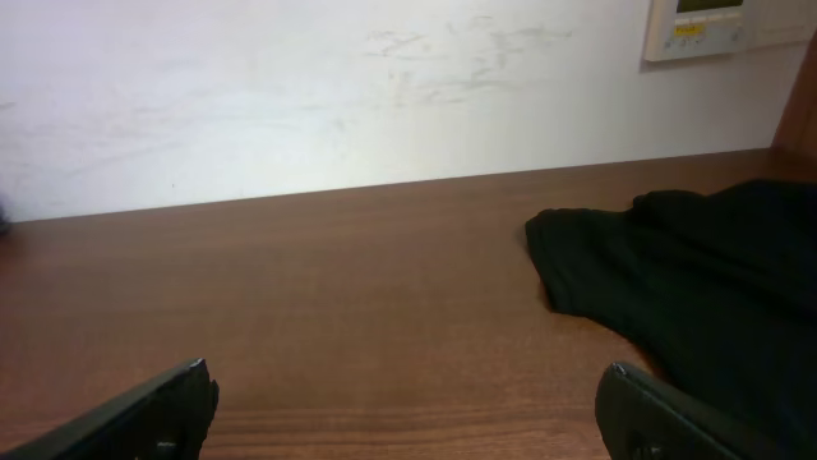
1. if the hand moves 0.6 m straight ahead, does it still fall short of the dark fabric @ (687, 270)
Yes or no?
no
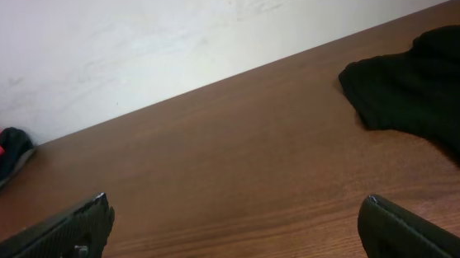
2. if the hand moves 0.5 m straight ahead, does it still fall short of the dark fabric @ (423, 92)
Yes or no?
no
